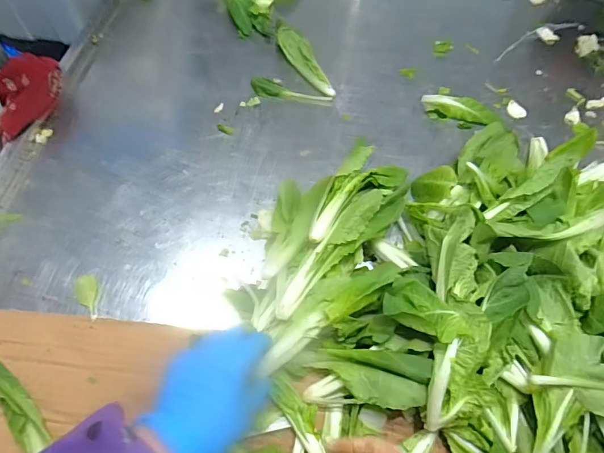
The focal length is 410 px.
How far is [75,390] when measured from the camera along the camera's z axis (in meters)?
0.413

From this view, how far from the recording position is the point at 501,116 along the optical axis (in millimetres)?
636

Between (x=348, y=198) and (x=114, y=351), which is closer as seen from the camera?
(x=114, y=351)

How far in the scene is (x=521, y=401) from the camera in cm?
39.7

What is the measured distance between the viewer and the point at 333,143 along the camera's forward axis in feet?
1.954

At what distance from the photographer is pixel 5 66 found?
529mm

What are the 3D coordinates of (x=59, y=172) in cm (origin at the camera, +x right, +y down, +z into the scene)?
(-32.2, -7.1, 54.8)

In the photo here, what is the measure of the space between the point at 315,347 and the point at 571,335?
246mm

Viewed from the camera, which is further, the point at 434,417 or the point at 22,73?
the point at 22,73

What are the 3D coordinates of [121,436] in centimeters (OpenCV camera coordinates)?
(-12.0, 14.0, 27.5)

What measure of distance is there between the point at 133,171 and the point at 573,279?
53.7 centimetres

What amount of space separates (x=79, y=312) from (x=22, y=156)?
0.243 meters

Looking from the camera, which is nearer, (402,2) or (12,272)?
(12,272)

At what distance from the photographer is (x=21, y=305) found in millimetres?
456

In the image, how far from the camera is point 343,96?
2.103 ft

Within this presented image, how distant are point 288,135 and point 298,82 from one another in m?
0.108

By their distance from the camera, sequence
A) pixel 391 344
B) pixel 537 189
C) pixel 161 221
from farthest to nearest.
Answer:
1. pixel 161 221
2. pixel 537 189
3. pixel 391 344

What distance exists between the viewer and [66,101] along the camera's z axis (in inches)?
23.89

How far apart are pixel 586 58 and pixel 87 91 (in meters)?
0.811

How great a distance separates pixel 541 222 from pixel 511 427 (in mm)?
228

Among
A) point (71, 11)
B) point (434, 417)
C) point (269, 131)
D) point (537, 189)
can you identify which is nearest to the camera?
point (434, 417)

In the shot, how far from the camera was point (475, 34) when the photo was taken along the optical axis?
2.389 ft

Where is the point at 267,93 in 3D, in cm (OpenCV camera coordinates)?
(-5.2, -20.2, 63.1)
